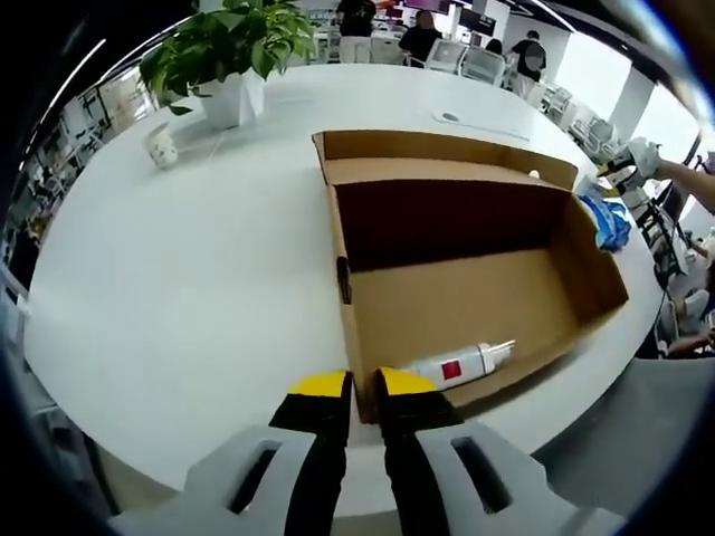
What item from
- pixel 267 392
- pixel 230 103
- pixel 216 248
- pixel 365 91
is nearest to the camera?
pixel 267 392

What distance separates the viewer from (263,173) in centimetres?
30.0

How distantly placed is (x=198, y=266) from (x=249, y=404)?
16.2cm

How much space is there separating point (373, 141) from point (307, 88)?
1.393ft

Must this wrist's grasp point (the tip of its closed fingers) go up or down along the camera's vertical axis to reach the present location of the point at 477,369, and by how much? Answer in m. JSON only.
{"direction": "down", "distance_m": 0.032}

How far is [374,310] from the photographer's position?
20.6 centimetres

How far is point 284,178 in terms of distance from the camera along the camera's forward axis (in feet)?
0.970

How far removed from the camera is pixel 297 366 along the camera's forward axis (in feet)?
0.593

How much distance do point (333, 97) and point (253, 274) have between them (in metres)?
0.475

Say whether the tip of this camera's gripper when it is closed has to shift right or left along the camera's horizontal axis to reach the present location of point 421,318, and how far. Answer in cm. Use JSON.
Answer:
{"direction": "right", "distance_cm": 5.3}

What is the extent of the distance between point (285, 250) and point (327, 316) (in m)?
0.085

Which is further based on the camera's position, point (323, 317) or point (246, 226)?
point (246, 226)

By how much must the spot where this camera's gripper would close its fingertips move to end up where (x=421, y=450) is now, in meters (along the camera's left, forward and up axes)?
(-0.018, -0.074, -0.001)

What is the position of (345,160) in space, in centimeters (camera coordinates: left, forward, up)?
(2.5, 27.8, 13.3)

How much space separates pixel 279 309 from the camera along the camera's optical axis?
0.205 m

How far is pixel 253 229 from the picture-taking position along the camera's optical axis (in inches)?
9.82

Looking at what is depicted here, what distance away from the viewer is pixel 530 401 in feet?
0.545

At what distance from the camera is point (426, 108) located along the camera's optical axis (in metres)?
0.453

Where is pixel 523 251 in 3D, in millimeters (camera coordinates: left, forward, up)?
(-201, 253, 18)

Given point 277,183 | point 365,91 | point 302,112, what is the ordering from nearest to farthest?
point 277,183
point 302,112
point 365,91

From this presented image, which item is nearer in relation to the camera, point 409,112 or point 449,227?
point 449,227

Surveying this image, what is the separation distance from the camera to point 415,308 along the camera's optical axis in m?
0.210

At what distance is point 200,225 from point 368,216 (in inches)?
8.89

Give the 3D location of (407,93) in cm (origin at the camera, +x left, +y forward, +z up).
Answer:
(-11.2, 50.7, 46.4)

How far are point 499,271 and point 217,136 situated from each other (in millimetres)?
555

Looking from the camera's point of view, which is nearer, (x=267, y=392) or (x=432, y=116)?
(x=267, y=392)

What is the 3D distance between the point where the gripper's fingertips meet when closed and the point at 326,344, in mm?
77
